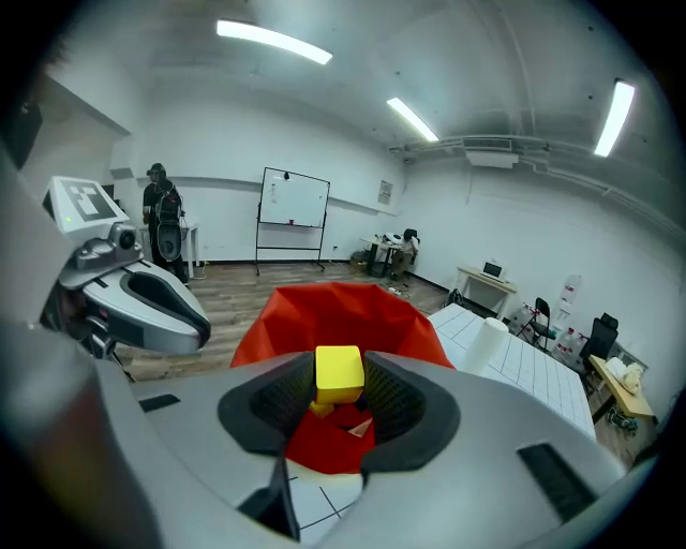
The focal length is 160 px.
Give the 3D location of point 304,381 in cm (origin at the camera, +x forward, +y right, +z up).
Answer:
(9.2, -2.3, -7.1)

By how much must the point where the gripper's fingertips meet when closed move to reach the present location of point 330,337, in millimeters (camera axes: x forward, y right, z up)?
(89, -5, -30)

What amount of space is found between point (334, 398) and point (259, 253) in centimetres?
306.8

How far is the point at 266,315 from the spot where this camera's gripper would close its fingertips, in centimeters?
5.4

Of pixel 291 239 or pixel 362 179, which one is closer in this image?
pixel 291 239

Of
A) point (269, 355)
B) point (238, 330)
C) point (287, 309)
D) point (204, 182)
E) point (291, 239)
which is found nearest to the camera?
point (269, 355)

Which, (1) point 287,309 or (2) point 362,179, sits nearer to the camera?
(1) point 287,309

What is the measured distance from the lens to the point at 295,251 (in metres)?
3.127

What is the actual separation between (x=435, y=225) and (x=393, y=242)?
1.291 meters

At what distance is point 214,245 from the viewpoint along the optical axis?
7.515 ft

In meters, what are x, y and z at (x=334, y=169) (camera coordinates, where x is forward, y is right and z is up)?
(2.920, -0.110, 2.027)

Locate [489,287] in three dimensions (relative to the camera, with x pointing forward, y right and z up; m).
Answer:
(2.477, 2.879, -0.316)

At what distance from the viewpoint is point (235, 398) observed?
0.147 feet

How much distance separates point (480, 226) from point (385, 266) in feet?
7.280

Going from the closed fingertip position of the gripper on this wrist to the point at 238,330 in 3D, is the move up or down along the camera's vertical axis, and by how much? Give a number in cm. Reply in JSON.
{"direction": "down", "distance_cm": 48.2}

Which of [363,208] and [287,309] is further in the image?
[363,208]

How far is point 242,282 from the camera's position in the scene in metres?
2.086

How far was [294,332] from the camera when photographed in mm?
145

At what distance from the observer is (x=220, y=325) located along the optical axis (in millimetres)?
1261

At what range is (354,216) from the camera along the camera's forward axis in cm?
355.8

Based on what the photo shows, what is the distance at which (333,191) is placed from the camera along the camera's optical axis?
3083 millimetres

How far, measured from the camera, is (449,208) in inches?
122.30

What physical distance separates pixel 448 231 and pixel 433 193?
1.021 metres

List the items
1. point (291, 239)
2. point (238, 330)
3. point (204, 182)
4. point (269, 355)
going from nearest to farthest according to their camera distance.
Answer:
1. point (269, 355)
2. point (238, 330)
3. point (204, 182)
4. point (291, 239)

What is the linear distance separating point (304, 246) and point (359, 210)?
150.5cm

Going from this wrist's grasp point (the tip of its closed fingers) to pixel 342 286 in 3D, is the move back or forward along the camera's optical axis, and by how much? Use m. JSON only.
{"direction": "forward", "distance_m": 0.089}

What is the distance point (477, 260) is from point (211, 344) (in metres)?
4.215
